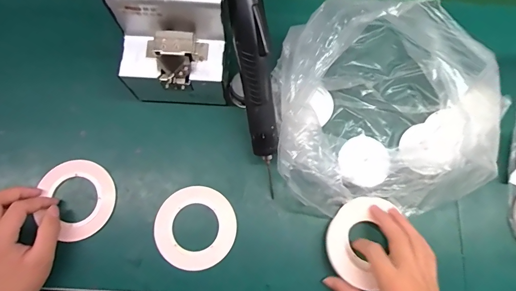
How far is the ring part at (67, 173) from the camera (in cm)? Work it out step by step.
Edges: (63, 162), (92, 235)
Actual span ~ 10.2 cm
Span in the image = sqrt((92 - 63)**2 + (235 - 162)**2) = 79 px
Focal length ~ 330 px
Depth = focal length * actual span / span in the image = 330 * 10.2 / 79 = 42.6 cm
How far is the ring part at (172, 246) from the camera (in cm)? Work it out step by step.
Edges: (195, 186), (195, 271)
Actual span ~ 11.0 cm
Span in the image = 271 - 186 = 85 px
Depth = focal length * actual span / span in the image = 330 * 11.0 / 85 = 42.7 cm
